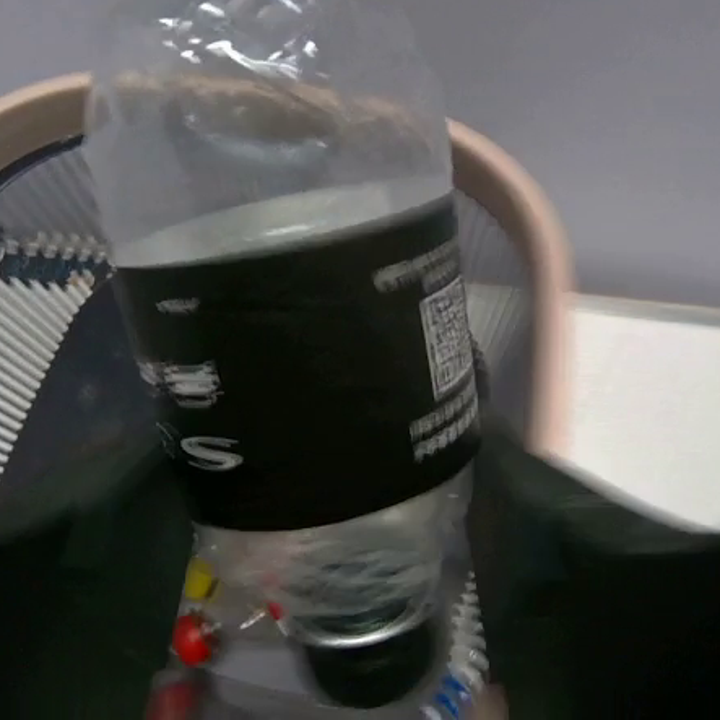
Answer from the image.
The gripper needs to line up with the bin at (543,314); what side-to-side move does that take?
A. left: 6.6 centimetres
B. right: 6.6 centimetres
B.
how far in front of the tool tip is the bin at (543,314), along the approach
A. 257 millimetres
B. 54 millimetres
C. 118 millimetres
B.
